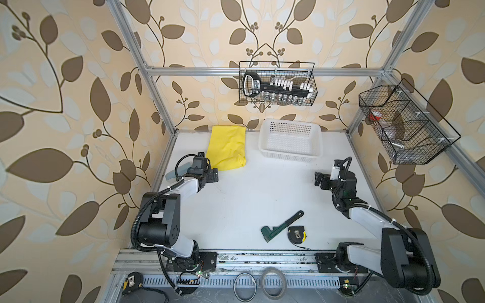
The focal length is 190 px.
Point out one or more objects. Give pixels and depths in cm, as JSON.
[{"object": "white plastic basket", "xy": [285, 139], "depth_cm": 118.7}]
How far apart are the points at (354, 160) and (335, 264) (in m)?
0.59
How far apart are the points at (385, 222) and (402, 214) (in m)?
0.49
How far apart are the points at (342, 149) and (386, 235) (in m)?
0.76
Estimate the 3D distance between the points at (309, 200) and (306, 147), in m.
0.34
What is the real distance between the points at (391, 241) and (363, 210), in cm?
15.4
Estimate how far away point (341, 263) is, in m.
0.68
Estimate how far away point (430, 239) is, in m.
0.72
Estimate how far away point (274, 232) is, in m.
0.82
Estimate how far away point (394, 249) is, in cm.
42.6
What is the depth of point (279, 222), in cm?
85.5
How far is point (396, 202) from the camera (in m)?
0.88
